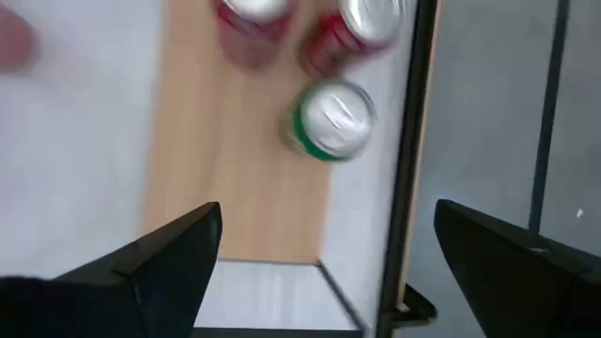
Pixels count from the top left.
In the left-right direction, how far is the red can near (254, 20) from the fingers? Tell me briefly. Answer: Best guess: 4.4 cm left.
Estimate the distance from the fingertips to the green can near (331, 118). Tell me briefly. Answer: I estimate 16.8 cm.
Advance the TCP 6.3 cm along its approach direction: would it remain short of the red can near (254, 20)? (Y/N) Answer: Y.
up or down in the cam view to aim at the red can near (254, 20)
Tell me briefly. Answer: Up, in the image.
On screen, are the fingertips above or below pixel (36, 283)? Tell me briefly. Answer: The fingertips appear above pixel (36, 283) in the 2D image.
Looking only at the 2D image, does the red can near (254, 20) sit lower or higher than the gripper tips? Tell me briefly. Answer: In the 2D image, the red can near (254, 20) appears higher than the gripper tips.
